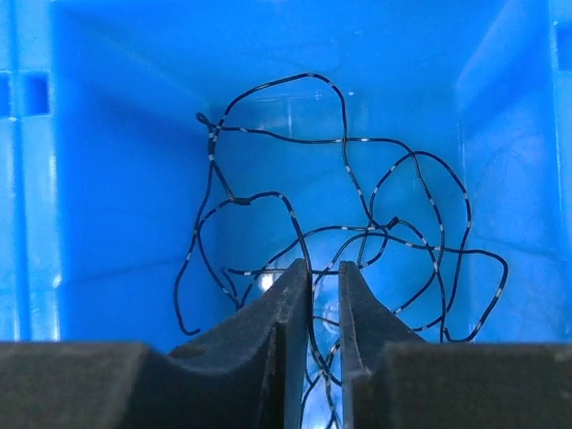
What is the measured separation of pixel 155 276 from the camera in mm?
178

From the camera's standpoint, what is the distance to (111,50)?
0.150 meters

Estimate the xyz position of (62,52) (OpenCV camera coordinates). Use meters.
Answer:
(-0.062, -0.045, 0.133)

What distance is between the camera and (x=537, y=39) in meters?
0.110

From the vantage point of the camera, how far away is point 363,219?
0.714 ft

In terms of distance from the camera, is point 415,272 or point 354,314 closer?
point 354,314

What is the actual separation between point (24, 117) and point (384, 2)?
10.6 centimetres

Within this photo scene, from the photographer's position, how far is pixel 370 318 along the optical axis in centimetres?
9.0

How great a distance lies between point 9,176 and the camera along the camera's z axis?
0.432ft

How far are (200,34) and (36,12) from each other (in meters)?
0.044

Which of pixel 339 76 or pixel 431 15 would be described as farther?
pixel 339 76

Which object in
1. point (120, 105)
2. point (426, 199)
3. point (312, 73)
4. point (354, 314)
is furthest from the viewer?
point (426, 199)

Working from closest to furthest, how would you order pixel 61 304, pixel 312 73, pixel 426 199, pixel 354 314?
pixel 354 314 < pixel 61 304 < pixel 312 73 < pixel 426 199

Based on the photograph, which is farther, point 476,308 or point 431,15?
point 476,308

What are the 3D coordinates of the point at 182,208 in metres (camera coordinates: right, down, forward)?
(-0.044, -0.002, 0.202)

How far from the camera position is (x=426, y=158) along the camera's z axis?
0.689 feet

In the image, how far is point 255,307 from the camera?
101 mm

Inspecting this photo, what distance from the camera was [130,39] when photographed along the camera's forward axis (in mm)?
148

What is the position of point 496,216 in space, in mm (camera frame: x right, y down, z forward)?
(78, 1, 157)

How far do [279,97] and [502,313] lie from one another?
0.135 m

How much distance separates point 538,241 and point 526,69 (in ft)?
0.159

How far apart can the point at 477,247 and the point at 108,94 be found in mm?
154

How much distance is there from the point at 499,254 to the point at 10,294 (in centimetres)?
15.5
